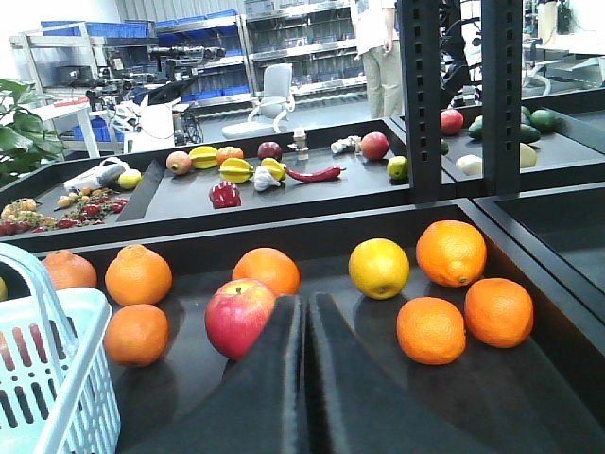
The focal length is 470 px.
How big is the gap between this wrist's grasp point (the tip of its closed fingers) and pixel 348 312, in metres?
0.54

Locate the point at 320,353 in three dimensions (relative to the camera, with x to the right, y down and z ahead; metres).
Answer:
(0.003, 0.026, 0.087)

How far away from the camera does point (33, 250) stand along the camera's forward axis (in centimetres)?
92.6

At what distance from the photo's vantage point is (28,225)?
119.3 centimetres

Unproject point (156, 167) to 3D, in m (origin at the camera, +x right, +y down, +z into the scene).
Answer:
(-0.477, -0.151, 1.520)

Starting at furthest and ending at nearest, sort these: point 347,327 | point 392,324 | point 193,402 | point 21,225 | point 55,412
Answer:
point 21,225 → point 392,324 → point 193,402 → point 55,412 → point 347,327

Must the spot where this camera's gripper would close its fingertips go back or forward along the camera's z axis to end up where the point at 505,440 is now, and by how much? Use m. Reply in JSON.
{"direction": "forward", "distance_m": 0.300}

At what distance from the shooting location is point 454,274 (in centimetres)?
63.2

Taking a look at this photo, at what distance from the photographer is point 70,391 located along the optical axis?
331 millimetres

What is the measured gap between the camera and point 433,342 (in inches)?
19.45

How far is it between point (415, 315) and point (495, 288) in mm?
99

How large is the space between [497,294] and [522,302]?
0.03 meters

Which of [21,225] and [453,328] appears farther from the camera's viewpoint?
[21,225]

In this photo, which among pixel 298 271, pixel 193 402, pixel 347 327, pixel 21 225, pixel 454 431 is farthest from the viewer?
pixel 21 225

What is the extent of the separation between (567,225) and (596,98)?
0.98 meters

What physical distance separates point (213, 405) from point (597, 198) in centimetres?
85.7

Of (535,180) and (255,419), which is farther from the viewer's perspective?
(535,180)

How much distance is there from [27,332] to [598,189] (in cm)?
82.7

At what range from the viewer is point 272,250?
0.68m

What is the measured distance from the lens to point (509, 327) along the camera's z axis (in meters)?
0.51

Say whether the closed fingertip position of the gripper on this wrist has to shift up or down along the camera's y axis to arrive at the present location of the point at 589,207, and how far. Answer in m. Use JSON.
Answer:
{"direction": "up", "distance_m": 0.041}

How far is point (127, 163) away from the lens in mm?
1584

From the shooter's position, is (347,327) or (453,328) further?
(453,328)

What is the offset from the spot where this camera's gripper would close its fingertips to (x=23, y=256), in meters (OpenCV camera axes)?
(-0.204, 0.001, 0.221)

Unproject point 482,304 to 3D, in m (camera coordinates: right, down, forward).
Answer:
(0.200, 0.100, 0.520)

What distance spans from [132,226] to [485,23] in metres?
0.72

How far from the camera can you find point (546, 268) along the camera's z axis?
0.55 m
